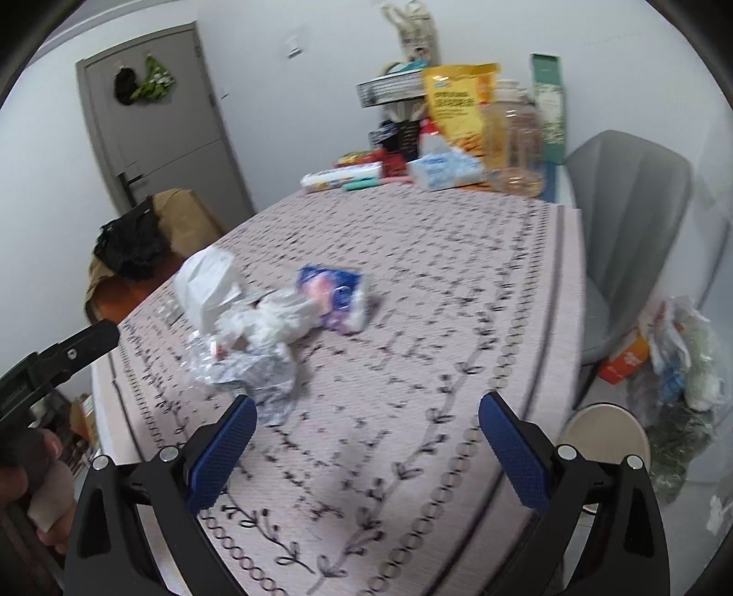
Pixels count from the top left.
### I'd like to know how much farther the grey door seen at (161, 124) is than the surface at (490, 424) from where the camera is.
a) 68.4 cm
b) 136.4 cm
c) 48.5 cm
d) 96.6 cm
d

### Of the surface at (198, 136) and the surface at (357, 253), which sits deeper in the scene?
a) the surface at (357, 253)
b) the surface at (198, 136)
b

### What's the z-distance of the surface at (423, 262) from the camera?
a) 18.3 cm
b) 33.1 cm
b

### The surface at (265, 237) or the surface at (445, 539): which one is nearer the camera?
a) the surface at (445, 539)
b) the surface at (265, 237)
a

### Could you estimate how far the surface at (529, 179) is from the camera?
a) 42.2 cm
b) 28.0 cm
a

